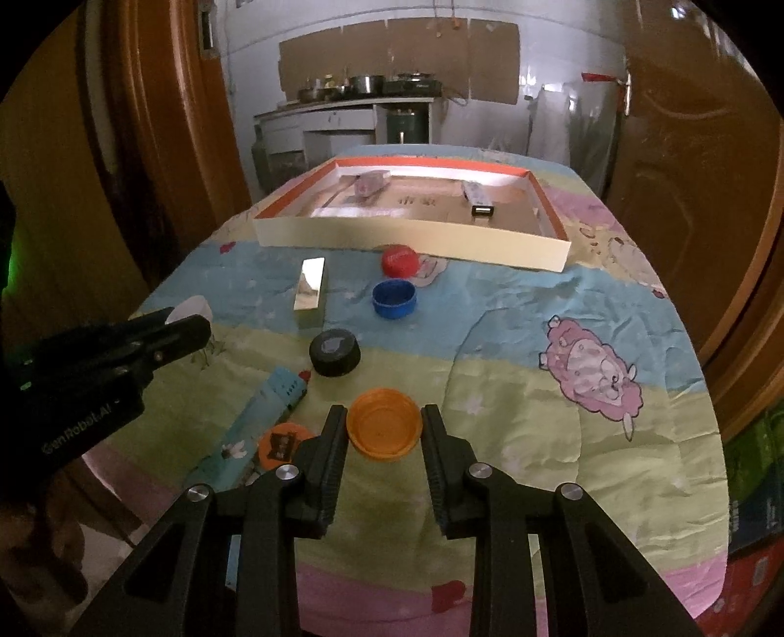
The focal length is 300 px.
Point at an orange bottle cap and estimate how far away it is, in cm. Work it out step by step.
Position in the image: (383, 429)
Edge pixels: (384, 387), (384, 461)
Size in the image = 461 − 387 = 74 px
Physical size ≈ 2.9 cm
Depth = focal length × physical size ÷ size in the image = 300 × 2.9 ÷ 74 = 11.8 cm
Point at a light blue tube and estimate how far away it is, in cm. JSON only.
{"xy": [255, 417], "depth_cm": 14.8}
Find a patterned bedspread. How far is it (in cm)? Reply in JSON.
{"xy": [539, 343], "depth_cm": 18.0}
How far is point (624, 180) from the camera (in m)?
0.712
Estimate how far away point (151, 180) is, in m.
0.240
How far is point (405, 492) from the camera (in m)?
0.126
